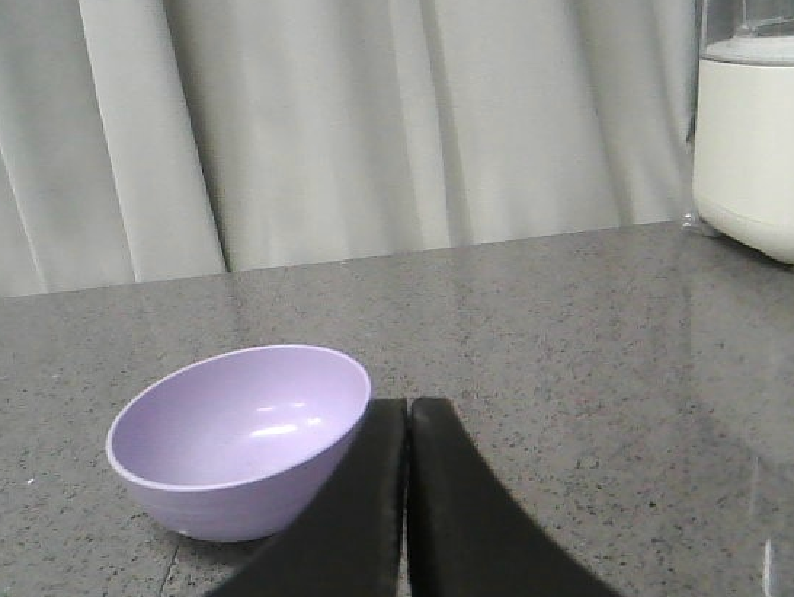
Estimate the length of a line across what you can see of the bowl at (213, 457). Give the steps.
Physical size ≈ 12.9 cm
Opposite edges: (155, 520), (317, 346)
Size in the image = √((317 - 155)² + (520 - 346)²) = 238 px
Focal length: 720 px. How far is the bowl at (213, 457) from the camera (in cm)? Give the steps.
Distance from the camera = focal length · physical size / size in the image = 720 · 12.9 / 238 = 39.0 cm
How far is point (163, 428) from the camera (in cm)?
40.0
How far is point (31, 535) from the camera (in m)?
0.388
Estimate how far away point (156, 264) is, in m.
0.753
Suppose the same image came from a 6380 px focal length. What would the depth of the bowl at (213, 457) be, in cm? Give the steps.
Distance from the camera = focal length · physical size / size in the image = 6380 · 12.9 / 238 = 345.8 cm
